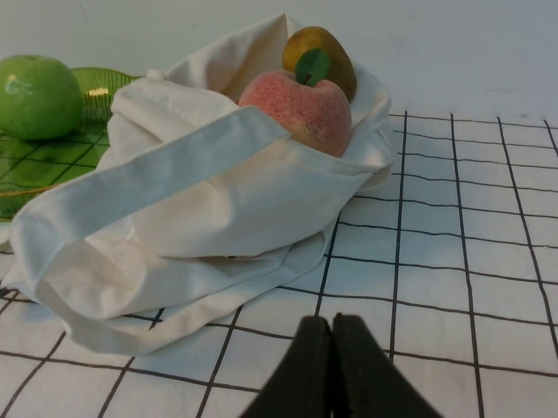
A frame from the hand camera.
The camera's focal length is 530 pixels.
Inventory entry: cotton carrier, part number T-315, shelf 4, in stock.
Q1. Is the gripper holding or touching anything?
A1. No, the gripper does not appear to be holding or touching anything.

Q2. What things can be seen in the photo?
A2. There is a cloth bag, a peach, a brownish round fruit, a green apple and a green plate or tray on a table, with part of a gripper at the bottom edge.

Q3. Point (x=188, y=158) and point (x=525, y=19): how much farther off is the second one?
A3. 236 mm.

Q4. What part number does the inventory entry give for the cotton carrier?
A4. The part number is T-315.

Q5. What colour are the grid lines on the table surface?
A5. The grid lines are black.

Q6. Please compute the straight-line distance between point (x=81, y=47) and point (x=152, y=254).
A6. 373 mm.

